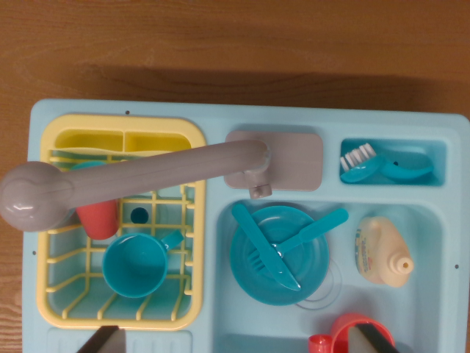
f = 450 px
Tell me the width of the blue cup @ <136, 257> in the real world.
5.8 cm

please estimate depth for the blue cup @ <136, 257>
43.8 cm

